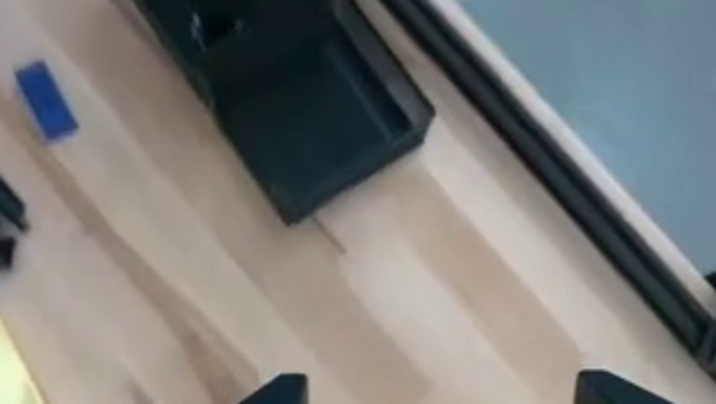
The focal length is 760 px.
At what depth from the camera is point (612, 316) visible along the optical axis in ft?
1.536

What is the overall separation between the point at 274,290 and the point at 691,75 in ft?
4.158

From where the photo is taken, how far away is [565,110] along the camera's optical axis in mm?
1427

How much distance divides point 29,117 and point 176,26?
106 millimetres

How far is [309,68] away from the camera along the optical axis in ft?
1.650

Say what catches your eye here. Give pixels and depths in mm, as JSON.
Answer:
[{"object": "organizer", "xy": [274, 57], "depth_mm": 491}]

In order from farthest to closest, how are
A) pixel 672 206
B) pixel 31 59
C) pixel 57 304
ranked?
pixel 672 206, pixel 31 59, pixel 57 304

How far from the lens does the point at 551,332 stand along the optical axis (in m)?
0.463

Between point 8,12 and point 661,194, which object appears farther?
point 661,194

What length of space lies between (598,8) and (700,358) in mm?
1188

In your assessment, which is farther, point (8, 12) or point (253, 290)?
point (8, 12)

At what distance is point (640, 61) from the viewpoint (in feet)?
4.844

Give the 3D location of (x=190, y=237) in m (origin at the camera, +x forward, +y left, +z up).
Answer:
(0.466, 0.101, -0.022)

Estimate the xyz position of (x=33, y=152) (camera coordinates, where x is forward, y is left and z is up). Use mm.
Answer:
(475, 195, 28)

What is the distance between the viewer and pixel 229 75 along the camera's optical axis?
48.0cm

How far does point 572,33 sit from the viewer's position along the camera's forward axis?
1.483m

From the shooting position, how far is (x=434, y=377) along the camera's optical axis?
44.9cm

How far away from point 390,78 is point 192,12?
0.131 meters
